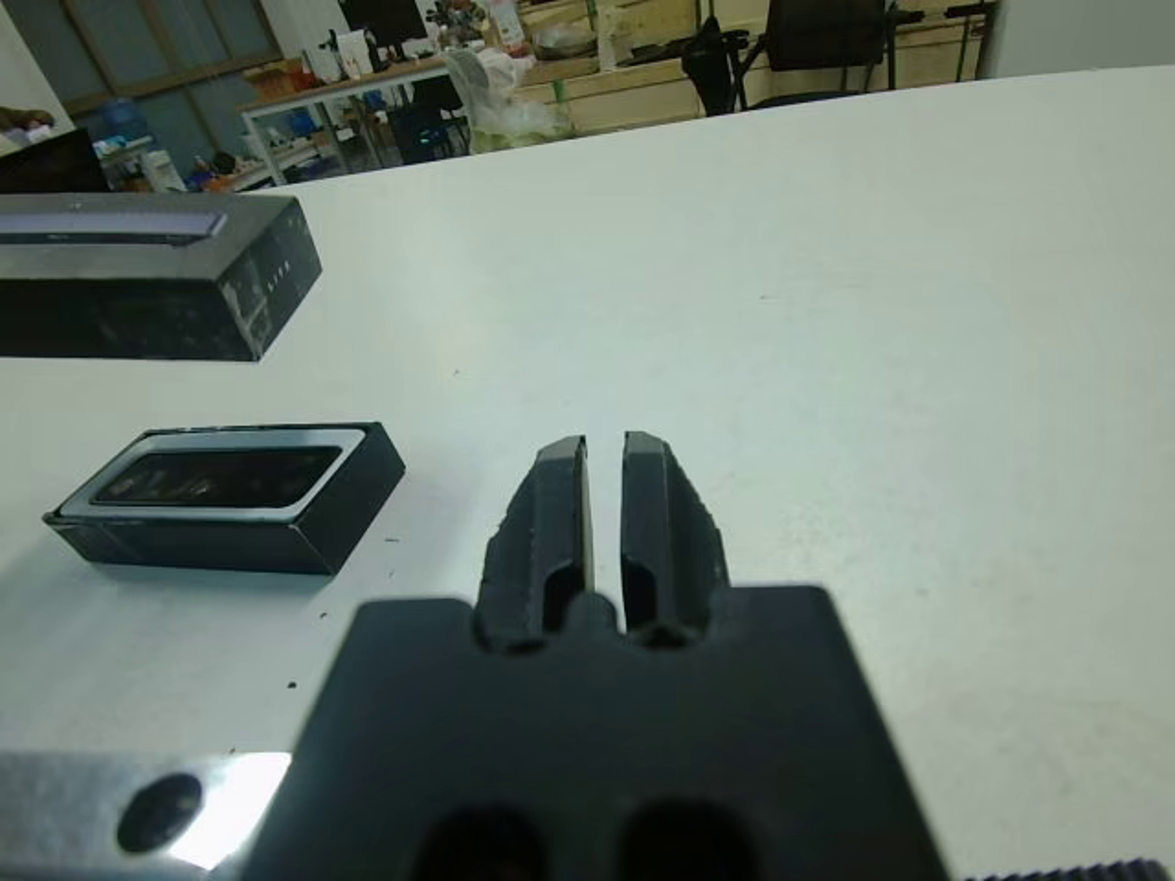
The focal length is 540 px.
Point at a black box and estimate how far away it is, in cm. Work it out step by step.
Position in the image: (144, 512)
Endpoints: (61, 506), (385, 497)
Span in the image = sqrt((385 - 61)^2 + (506 - 497)^2) = 324 px
Physical span ≈ 11.0 cm
Distance = focal length * physical span / span in the image = 540 * 11.0 / 324 = 18.3 cm
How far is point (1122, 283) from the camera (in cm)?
20.7
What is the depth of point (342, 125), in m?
3.50
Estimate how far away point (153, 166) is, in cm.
297.3
